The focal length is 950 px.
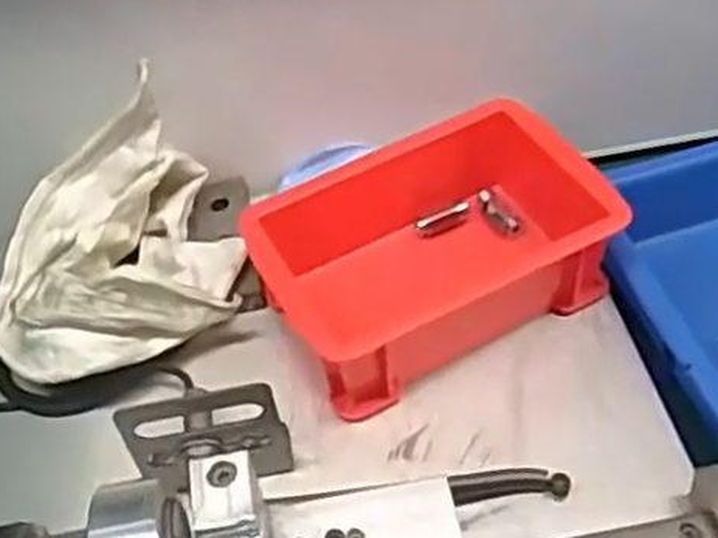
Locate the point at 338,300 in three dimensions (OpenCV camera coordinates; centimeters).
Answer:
(-0.9, 1.3, 39.8)

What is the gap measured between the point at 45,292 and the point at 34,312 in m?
0.01

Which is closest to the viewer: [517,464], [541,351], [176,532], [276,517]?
[176,532]

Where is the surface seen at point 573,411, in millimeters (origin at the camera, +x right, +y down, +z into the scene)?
(90, 60, 407)

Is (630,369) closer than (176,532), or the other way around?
(176,532)

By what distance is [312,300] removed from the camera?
0.40 meters

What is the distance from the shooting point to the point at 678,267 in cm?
48.1

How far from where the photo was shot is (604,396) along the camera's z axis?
0.41 meters

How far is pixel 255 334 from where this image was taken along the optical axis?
46.4 centimetres

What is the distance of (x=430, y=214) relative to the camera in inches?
18.58

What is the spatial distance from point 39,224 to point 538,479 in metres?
0.26

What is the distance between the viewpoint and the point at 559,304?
439 mm

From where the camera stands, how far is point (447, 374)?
42.5 centimetres

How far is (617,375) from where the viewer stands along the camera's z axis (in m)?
0.42

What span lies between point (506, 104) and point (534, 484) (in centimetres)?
17.9

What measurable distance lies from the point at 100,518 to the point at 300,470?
0.399 ft

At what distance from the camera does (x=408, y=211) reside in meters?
0.48

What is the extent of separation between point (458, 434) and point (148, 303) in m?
0.15

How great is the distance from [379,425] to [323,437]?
0.03 m

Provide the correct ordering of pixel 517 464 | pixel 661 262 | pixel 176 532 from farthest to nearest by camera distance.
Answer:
pixel 661 262, pixel 517 464, pixel 176 532

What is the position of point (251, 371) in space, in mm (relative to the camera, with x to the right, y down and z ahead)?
(-50, 48, 446)

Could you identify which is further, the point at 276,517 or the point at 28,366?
the point at 28,366

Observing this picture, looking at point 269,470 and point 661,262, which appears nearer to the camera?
point 269,470
